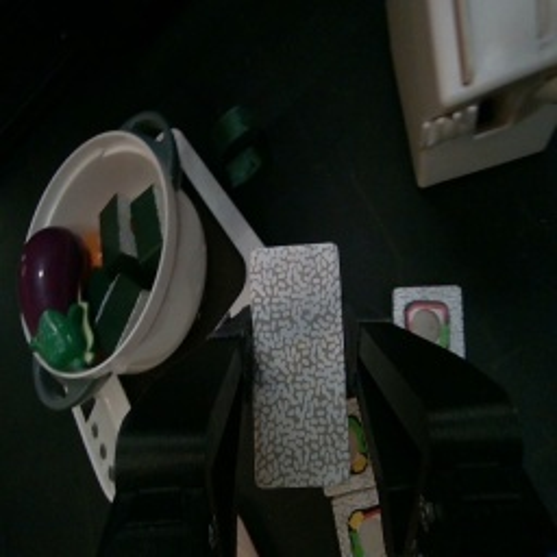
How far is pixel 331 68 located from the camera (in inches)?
11.38

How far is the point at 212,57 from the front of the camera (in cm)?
35.2

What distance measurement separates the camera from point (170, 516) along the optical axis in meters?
0.067

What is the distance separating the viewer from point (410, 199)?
236mm

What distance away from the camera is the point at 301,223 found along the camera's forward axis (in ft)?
0.865

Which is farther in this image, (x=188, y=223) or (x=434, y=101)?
(x=188, y=223)

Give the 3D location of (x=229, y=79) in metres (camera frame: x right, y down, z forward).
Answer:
(-0.048, -0.147, 0.334)

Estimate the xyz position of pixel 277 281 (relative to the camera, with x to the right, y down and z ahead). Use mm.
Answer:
(0, 1, 130)

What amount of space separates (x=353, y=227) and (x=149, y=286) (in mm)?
147

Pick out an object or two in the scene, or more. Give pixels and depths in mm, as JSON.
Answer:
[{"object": "white bowl", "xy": [192, 253], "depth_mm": 226}, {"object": "rice packet", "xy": [294, 360], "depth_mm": 126}]

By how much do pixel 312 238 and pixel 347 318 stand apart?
0.442 ft

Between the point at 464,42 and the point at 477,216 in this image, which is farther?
the point at 477,216

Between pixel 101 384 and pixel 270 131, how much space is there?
198 millimetres

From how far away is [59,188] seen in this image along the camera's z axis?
24.5cm

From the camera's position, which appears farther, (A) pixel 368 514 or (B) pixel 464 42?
(A) pixel 368 514

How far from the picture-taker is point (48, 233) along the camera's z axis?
23.3 cm

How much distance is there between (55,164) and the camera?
41.9 centimetres

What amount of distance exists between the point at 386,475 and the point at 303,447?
3.1 centimetres
